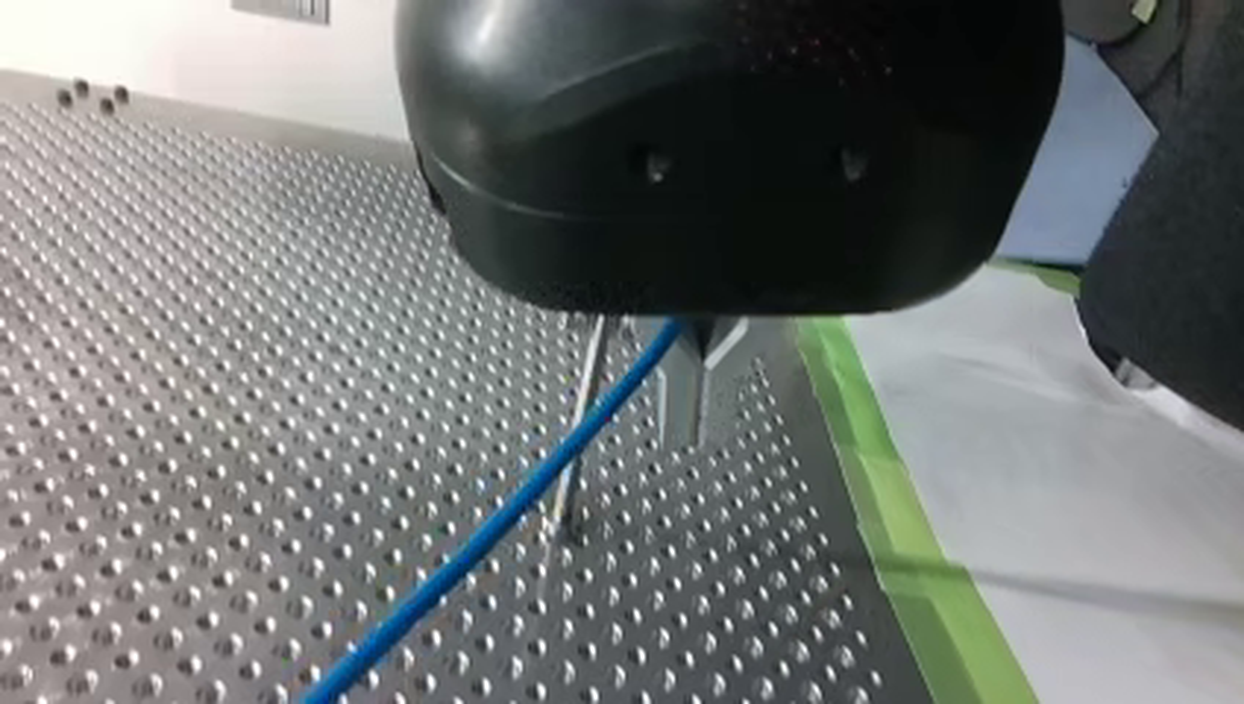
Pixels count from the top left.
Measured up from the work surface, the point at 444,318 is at 0.0 cm.
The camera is 27.6 cm above the work surface.
